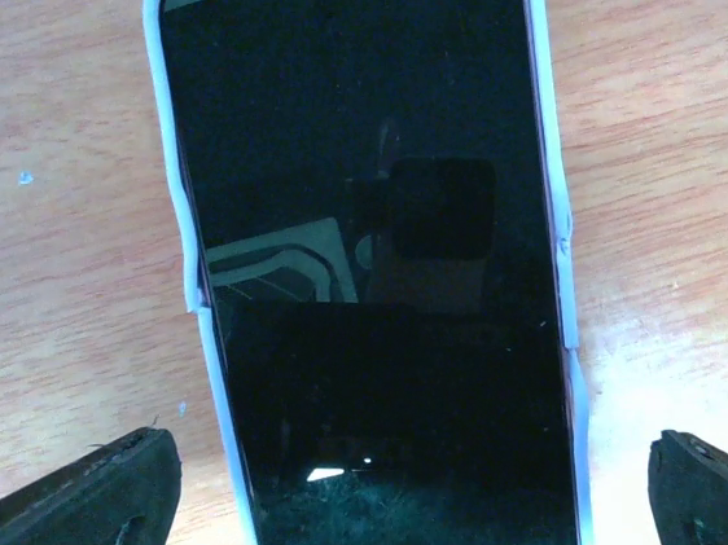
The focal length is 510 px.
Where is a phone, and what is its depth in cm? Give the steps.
Position in the image: (360, 126)
Endpoints: (187, 306), (571, 260)
Span in the image = √((571 − 187)² + (306 − 260)²) = 387 px
Actual span ≈ 8.0 cm
Depth = focal length × actual span / span in the image = 510 × 8.0 / 387 = 10.5 cm
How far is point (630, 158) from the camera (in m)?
0.110
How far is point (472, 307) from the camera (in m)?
0.105
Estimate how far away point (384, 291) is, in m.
0.104
